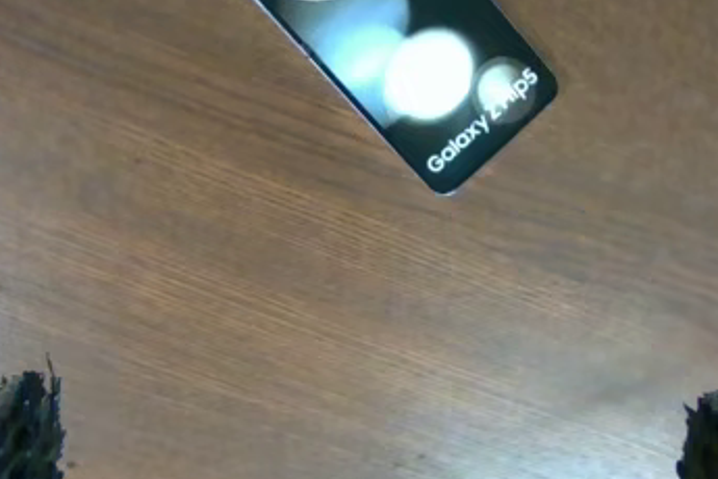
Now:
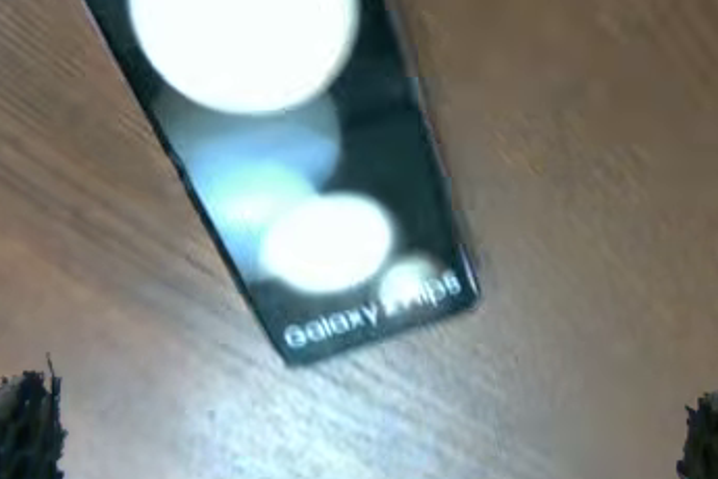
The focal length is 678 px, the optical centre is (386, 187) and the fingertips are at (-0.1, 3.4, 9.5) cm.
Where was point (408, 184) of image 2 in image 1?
[465, 7]
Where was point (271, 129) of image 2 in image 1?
out of view
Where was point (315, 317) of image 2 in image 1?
[444, 142]
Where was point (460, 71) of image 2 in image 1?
out of view
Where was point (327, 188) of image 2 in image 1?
[410, 30]
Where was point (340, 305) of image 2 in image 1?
[457, 124]
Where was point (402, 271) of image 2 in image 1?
[490, 79]
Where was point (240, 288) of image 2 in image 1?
[382, 136]
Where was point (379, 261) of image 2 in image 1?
[470, 76]
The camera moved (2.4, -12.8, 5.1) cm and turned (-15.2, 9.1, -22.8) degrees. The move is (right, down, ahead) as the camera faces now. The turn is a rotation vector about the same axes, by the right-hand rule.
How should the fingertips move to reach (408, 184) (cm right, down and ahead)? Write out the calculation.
Same point in image 1: (465, 7)
Lens distortion: small
Without the rotation = (465, 7) rotated by (15.2, -9.1, 22.8) degrees = (469, -167)
Disparity in y = -167 - 184 = -351 px
Pixels from centre = -167 - 187 = -354 px
Depth = (focal length × move down - pixels from centre × move ahead) / disparity = (678 × (-12.8) - (-354) × 5.1) / (-351) = (-8678.4 - (-1805.4)) / (-351) = -6873 / (-351) = 19.6 cm
Right of the camera = (x - centre x) × depth / focal length = (408 - 386) × 19.6 / 678 = 0.6 cm
Down from the camera = (y - centre y) × depth / focal length = (184 - 187) × 19.6 / 678 = -0.1 cm
Offset = (right, down, depth) - fingertips = (0.6, -0.1, 19.6) - (-0.1, 3.4, 9.5) = (0.7, -3.5, 10.1) cm
Would the fingertips close on that exact spot? no
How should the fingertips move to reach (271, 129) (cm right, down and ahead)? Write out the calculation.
Same point in image 1: out of view, so can't triangulate
Estimated depth ≈ 18.0 cm
Right of the camera = (x - centre x) × depth / focal length = (271 - 386) × 18.0 / 678 = -3.1 cm
Down from the camera = (y - centre y) × depth / focal length = (129 - 187) × 18.0 / 678 = -1.5 cm
Offset = (right, down, depth) - fingertips = (-3.1, -1.5, 18.0) - (-0.1, 3.4, 9.5) = (-3.0, -4.9, 8.5) cm
Would the fingertips close on that exact spot? no
